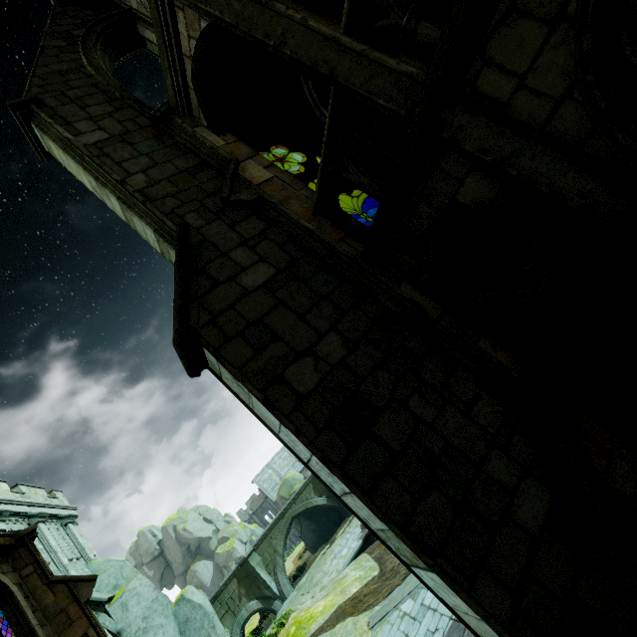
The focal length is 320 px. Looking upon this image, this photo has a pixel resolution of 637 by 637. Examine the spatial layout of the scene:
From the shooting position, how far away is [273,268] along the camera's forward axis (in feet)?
16.7

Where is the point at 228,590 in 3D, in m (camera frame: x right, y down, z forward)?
(-7.24, 21.87, 25.59)

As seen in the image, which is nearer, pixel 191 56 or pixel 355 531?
pixel 191 56

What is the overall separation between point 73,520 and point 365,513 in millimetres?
24799

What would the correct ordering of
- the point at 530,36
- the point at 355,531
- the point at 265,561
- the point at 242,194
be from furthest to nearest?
1. the point at 265,561
2. the point at 355,531
3. the point at 242,194
4. the point at 530,36

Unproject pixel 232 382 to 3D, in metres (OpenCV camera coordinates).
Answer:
(-1.22, 0.91, 4.53)

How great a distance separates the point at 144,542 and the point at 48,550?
4973 centimetres

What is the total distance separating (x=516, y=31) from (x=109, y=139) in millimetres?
6897

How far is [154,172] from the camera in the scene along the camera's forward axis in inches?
234

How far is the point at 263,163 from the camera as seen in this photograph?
632cm

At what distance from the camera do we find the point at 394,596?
11773 mm

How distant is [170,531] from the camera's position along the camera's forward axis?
176 feet

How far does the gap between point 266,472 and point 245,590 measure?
125 feet

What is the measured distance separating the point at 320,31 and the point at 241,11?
4.64 feet

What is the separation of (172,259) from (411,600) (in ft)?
42.8

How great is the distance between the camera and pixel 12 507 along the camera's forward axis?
1605 centimetres

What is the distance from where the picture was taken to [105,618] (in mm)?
15094

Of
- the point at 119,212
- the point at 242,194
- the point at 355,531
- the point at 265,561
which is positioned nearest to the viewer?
the point at 242,194

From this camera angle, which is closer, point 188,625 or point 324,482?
point 324,482

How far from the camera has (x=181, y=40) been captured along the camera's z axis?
5.78m

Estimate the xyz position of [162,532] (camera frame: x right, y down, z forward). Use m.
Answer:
(-26.64, 36.68, 54.47)

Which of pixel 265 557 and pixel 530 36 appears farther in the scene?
pixel 265 557

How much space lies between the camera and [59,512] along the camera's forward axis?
1961 centimetres
